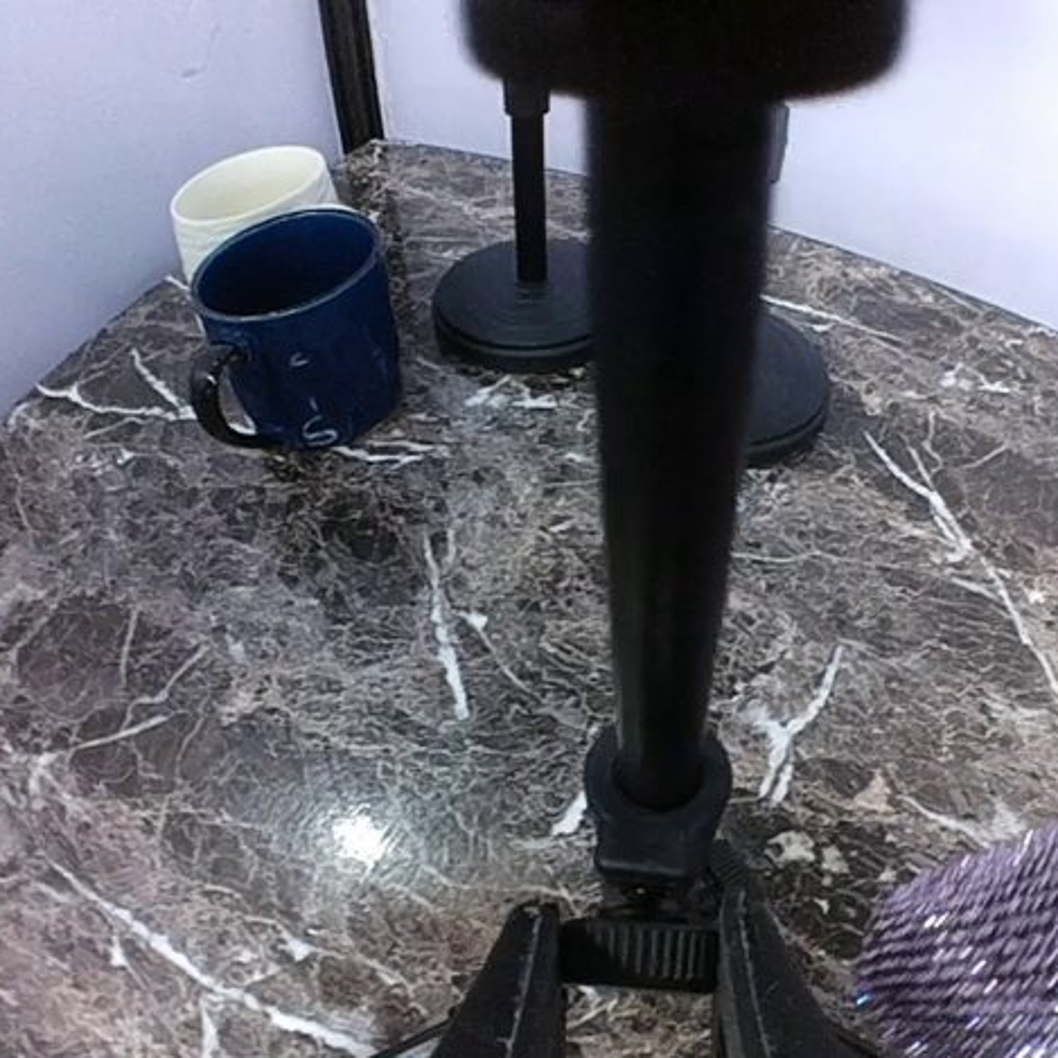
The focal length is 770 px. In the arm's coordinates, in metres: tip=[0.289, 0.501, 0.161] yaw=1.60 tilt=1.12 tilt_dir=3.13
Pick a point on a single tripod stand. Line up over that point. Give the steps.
Single tripod stand: at (666, 454)
Where the gripper would land: (611, 1009)
Gap right in the picture ~ -0.003 m
Gap up in the picture ~ 0.015 m
Picture right, in the arm's axes = (cos(yaw), sin(yaw)) = (cos(1.60), sin(1.60)) = (-0.029, 1.000)
Picture up, in the arm's axes = (-sin(yaw), cos(yaw)) = (-1.000, -0.029)
Move = gap right * picture right + gap up * picture up = -0.003 * (-0.029, 1.000) + 0.015 * (-1.000, -0.029) = (-0.015, -0.003) m
New position = tip + move = (0.289, 0.501) + (-0.015, -0.003) = (0.274, 0.498) m
Length of the move = sqrt((-0.015)**2 + (-0.003)**2) = 0.015 m
Lined up to begin with (within 0.02 m)? 0.015 < 0.02, so yes
